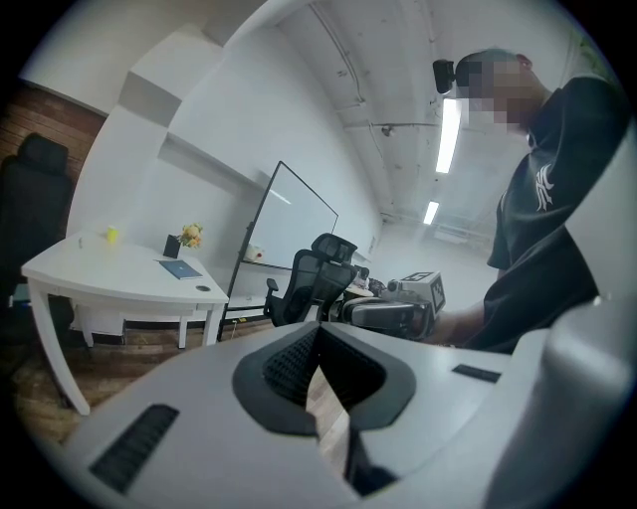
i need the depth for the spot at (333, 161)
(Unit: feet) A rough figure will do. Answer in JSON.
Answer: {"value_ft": 7}
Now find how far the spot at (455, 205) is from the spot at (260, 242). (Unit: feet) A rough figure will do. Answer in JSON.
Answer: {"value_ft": 14}
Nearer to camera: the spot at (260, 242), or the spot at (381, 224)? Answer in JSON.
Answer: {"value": "spot at (260, 242)"}
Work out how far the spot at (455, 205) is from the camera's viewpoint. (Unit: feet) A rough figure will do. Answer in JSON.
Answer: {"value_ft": 9}
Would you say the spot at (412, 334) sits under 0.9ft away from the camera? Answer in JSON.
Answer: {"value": true}
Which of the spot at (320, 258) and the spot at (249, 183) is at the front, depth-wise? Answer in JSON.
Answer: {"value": "spot at (320, 258)"}
